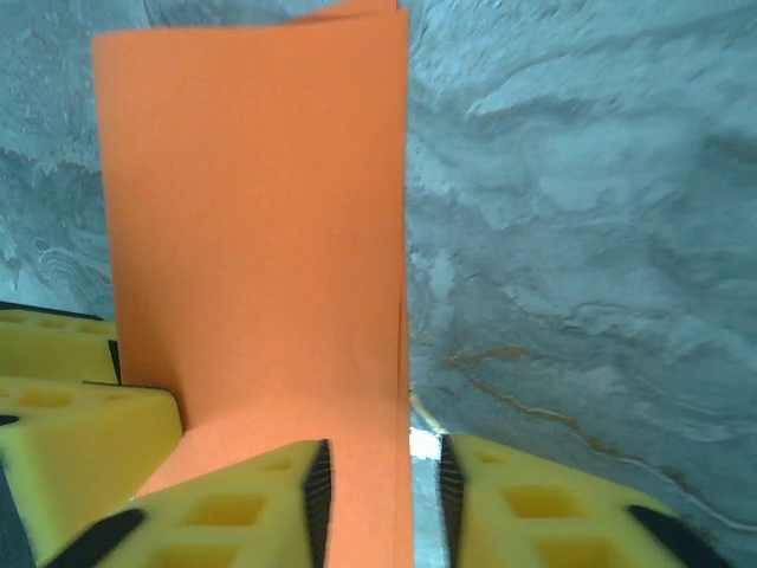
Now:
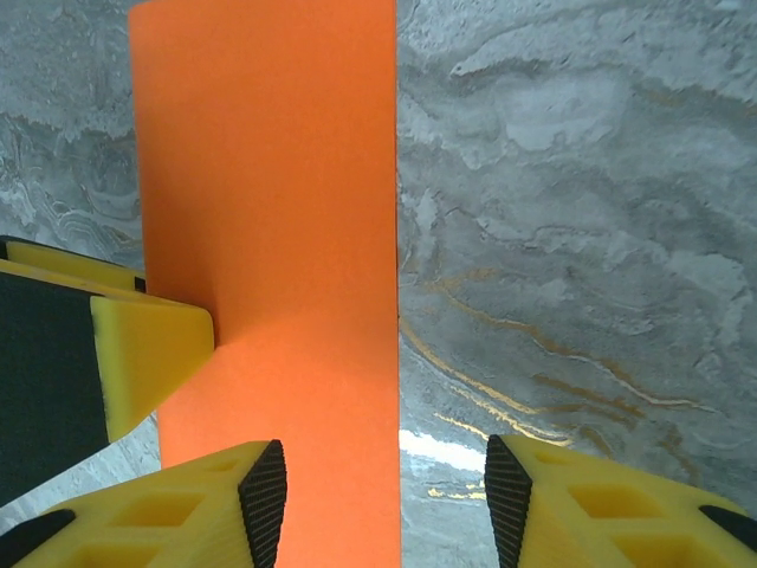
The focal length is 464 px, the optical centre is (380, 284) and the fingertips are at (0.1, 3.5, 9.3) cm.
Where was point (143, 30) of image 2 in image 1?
[107, 65]
